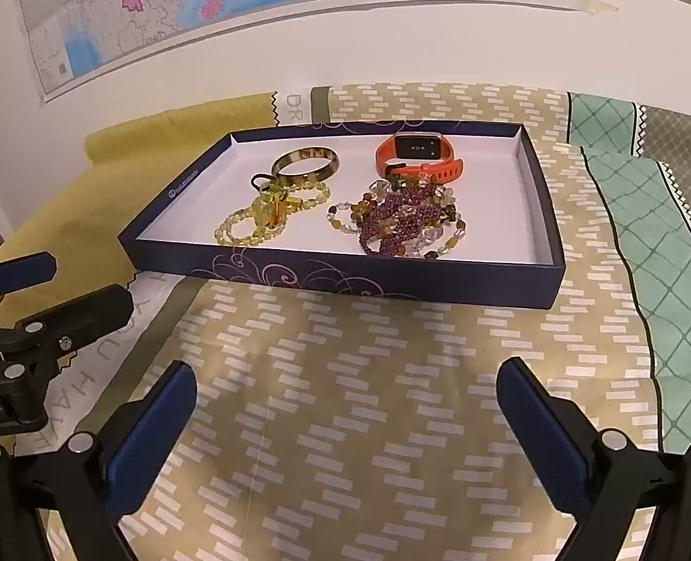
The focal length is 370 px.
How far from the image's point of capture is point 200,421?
16.7 cm

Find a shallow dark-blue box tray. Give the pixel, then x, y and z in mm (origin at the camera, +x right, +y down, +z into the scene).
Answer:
(342,283), at (-2, 2, 209)

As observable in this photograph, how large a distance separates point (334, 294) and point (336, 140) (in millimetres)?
188

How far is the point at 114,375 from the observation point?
7.62 inches

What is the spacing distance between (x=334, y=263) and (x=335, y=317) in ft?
0.098

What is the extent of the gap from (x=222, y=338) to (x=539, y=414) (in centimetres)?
17.2

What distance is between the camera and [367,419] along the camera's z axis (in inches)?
6.22

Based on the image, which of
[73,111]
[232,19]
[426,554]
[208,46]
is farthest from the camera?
[73,111]

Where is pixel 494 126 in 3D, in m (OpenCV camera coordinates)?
(0.131, -0.133, 0.289)

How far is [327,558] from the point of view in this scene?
11.4 cm

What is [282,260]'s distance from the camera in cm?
20.8

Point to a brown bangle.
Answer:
(305, 164)

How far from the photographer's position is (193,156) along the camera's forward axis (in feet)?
1.412

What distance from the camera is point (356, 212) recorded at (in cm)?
25.7

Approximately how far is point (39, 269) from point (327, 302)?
0.183m

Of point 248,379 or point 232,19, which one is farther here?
point 232,19

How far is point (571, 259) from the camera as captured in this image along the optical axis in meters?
0.204

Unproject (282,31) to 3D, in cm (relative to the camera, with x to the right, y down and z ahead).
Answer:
(-7.5, -29.5, 36.7)

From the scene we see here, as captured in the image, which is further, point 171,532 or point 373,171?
point 373,171

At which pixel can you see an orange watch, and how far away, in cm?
[417, 152], 31.0 cm
